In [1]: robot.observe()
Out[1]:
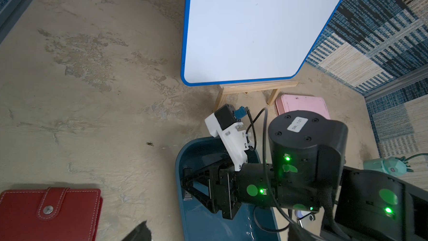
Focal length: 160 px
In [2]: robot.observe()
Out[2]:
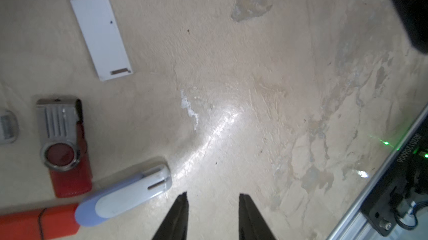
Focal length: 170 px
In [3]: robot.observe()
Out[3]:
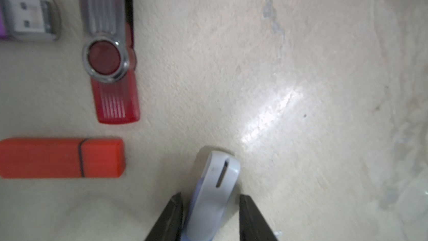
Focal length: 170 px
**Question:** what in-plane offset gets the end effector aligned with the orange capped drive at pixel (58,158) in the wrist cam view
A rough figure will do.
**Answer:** left: 3 inches, then up: 1 inch

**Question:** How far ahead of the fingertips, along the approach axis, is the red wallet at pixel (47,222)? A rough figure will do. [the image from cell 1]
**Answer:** 3 inches

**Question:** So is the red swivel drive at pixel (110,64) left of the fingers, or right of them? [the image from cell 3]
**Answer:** left

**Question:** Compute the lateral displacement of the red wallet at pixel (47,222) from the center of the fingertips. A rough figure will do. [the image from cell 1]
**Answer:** left: 9 inches

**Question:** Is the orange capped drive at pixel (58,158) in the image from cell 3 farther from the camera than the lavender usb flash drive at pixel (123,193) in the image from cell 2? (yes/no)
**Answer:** no

